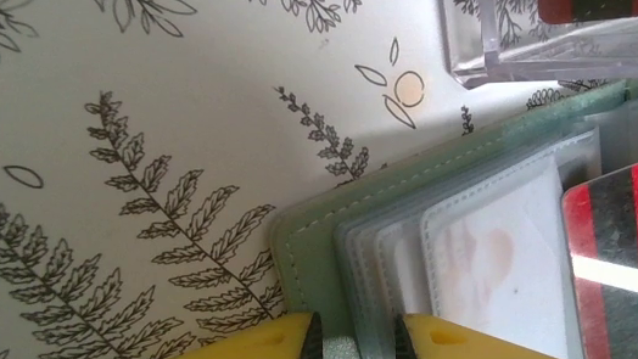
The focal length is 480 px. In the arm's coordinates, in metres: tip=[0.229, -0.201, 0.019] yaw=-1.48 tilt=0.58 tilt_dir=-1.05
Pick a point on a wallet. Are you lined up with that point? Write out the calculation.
Wallet: pixel (373, 251)
Spot straight below the gripper: (357, 334)
Offset right in the image ≈ 0.002 m
Offset up in the image ≈ 0.018 m
Image right, in the arm's axes = (cos(yaw), sin(yaw)) = (cos(-1.48), sin(-1.48)) = (0.091, -0.996)
Image up, in the arm's axes = (-sin(yaw), cos(yaw)) = (0.996, 0.091)
Move = offset right * image right + offset up * image up = 0.002 * (0.091, -0.996) + 0.018 * (0.996, 0.091) = (0.018, 0.000) m
Target = tip + move = (0.229, -0.201) + (0.018, 0.000) = (0.247, -0.201) m
Length of the move = sqrt(0.018^2 + 0.000^2) = 0.018 m
Lined up (within 0.02 m)? 0.018 < 0.02, so yes
